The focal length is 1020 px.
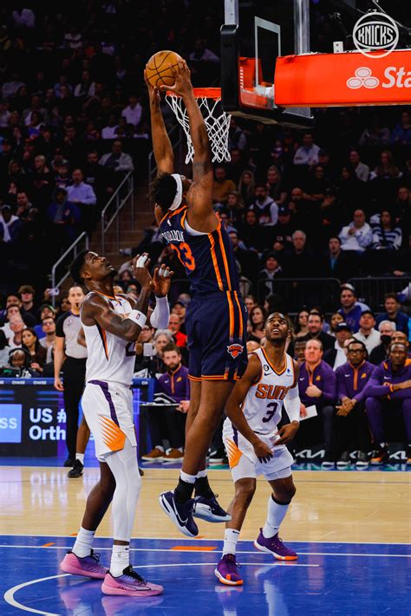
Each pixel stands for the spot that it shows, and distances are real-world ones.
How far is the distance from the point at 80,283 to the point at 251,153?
11.7m

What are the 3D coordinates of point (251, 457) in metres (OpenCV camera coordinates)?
(0.34, 1.09, 7.45)

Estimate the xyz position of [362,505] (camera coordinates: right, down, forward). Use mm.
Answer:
(1546, 1953, 10039)

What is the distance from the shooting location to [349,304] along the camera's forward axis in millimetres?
14578

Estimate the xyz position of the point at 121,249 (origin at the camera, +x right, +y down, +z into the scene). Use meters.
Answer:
(-1.53, -1.06, 18.61)

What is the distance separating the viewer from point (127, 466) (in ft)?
22.5

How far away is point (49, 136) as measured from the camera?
20.8 metres

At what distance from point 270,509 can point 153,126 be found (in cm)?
299

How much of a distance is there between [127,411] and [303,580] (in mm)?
1662

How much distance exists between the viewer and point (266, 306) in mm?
14711

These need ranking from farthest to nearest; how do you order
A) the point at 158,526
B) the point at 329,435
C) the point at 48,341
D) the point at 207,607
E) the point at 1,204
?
the point at 1,204, the point at 48,341, the point at 329,435, the point at 158,526, the point at 207,607

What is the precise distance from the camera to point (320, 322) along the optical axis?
1370 cm

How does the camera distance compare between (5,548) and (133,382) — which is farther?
(133,382)

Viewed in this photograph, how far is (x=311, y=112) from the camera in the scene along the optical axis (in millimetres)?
8812

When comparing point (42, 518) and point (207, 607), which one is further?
point (42, 518)

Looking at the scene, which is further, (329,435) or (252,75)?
(329,435)

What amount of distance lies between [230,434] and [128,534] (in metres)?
1.21

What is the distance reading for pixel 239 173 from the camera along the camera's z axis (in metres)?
18.5

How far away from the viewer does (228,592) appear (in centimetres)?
663

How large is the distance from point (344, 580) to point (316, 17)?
1364 cm

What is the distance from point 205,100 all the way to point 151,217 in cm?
1219

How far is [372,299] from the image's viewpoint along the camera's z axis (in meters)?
15.7

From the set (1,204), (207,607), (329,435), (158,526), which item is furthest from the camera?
(1,204)
